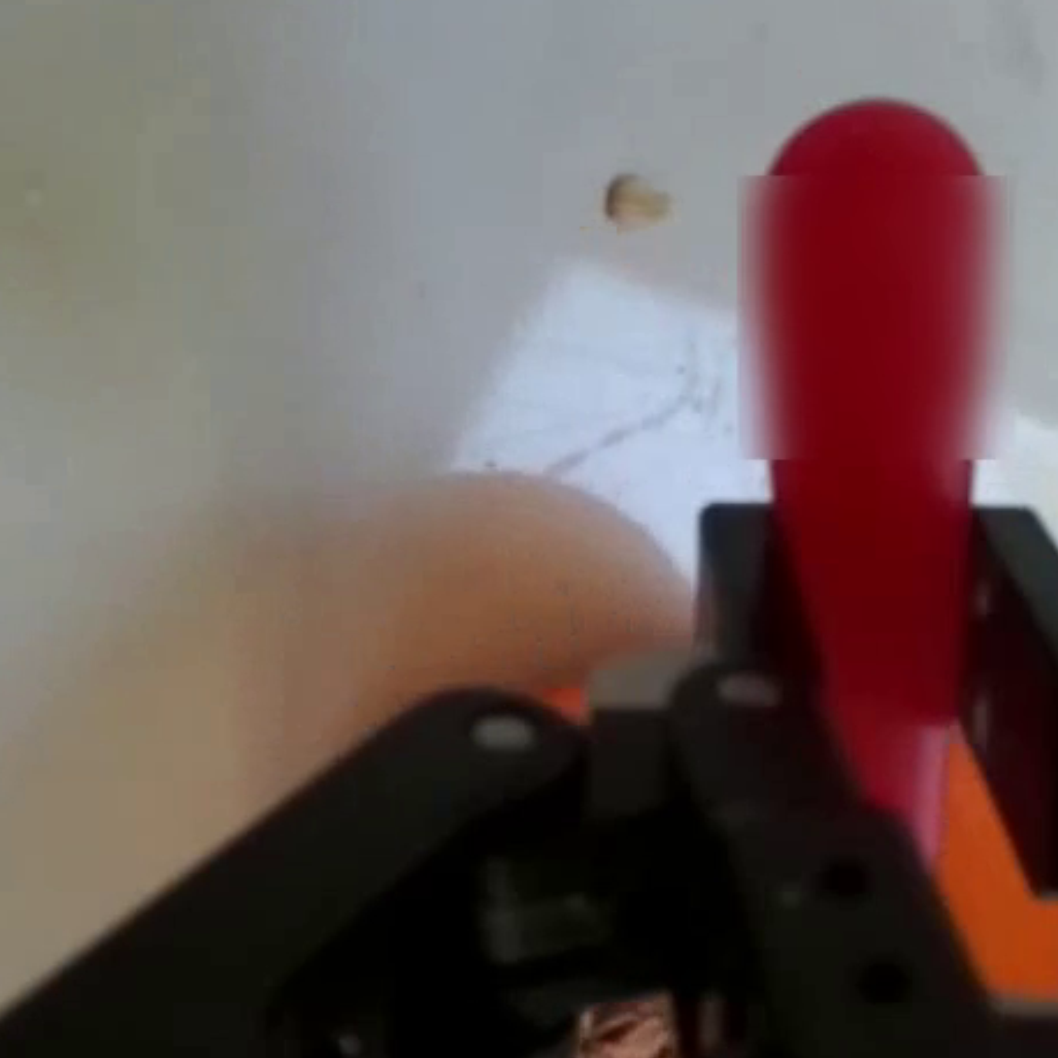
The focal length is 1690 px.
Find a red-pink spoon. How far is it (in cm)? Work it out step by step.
Location: (878, 338)
Endpoints: (770, 462), (971, 462)
Apparent size = 971 - 770 = 201 px
Actual size: about 1.9 cm
Distance = focal length * actual size / apparent size = 1690 * 1.9 / 201 = 16.0 cm
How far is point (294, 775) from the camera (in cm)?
21.8
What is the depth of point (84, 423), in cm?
19.3
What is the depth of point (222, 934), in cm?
9.9
